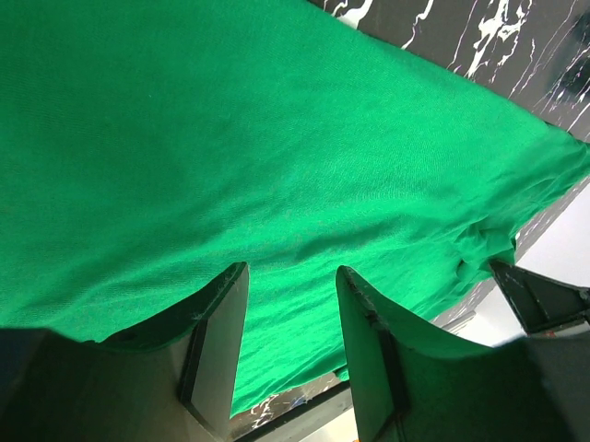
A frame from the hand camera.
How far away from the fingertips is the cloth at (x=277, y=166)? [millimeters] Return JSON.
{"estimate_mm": 45}
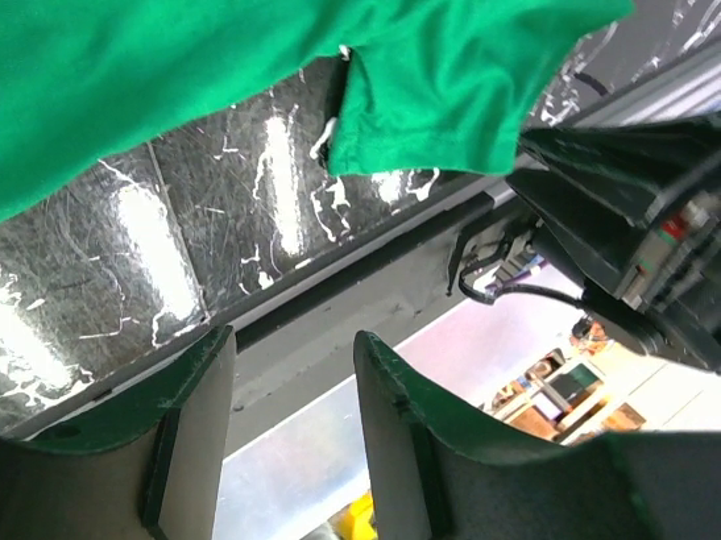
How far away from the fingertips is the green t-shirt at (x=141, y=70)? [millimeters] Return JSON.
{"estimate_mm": 89}
